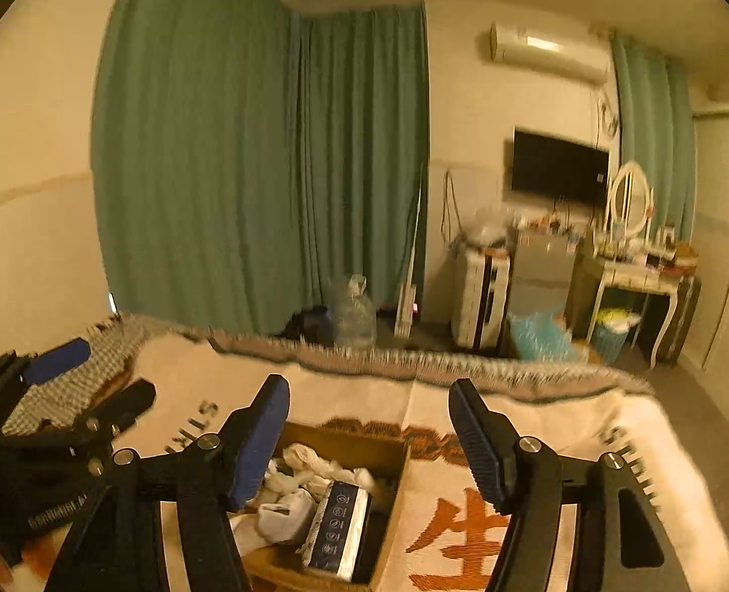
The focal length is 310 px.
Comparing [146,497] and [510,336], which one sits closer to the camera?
[146,497]

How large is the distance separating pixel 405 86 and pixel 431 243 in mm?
1110

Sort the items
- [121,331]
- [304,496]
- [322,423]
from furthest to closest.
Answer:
[121,331]
[322,423]
[304,496]

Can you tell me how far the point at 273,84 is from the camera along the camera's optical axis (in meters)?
1.552

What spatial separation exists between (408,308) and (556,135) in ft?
5.200

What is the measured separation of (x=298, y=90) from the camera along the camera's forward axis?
1.803m

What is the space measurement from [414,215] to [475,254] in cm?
58.9

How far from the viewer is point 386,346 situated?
6.426ft

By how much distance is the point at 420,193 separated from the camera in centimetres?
197.2

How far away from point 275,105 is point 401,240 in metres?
1.249

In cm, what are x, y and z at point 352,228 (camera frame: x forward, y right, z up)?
(215.5, -8.2, 47.8)

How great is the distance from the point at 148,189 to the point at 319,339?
1.343 m

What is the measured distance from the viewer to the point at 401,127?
6.041 feet

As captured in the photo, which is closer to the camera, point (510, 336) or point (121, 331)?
point (121, 331)

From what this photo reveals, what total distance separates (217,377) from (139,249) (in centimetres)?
69.9

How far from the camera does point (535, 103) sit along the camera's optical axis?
1.515 m

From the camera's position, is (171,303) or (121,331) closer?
(121,331)

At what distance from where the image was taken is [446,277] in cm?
207.2

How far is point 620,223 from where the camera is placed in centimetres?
151.9

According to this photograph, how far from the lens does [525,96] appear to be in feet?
4.976

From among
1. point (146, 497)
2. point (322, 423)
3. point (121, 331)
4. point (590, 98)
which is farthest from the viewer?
point (590, 98)

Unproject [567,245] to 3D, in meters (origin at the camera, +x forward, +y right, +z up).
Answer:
(1.475, 1.151, 0.290)

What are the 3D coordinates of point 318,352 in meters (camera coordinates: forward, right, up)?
(0.632, -0.096, -0.116)
